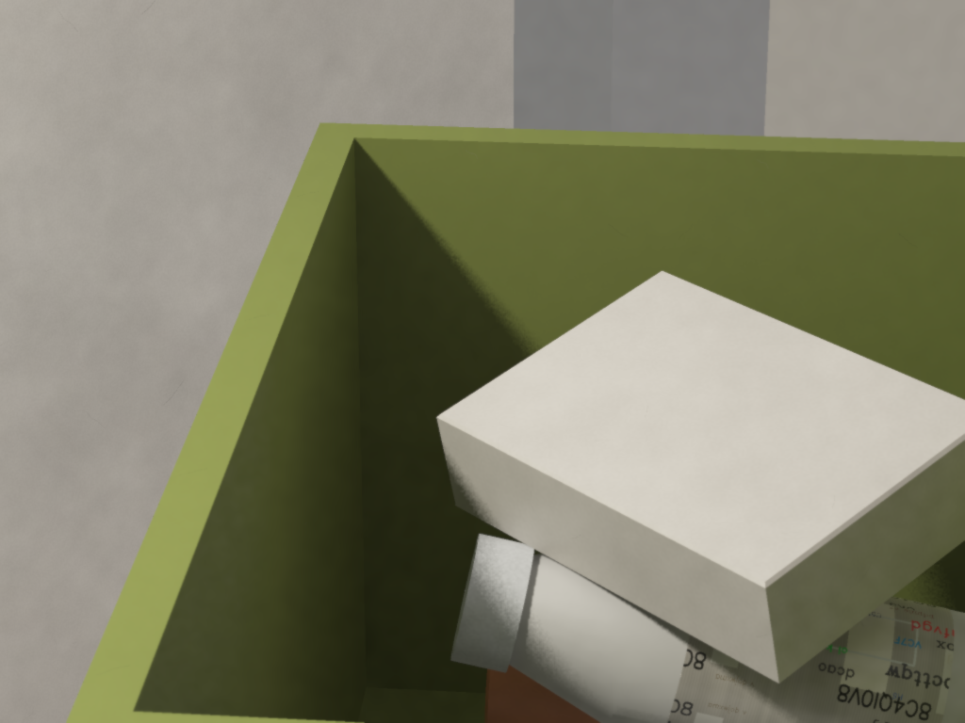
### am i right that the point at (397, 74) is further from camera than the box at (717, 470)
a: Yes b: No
a: Yes

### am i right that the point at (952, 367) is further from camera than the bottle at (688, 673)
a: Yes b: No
a: Yes

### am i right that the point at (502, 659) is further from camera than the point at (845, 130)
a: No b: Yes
a: No

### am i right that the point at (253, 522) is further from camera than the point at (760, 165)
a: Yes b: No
b: No

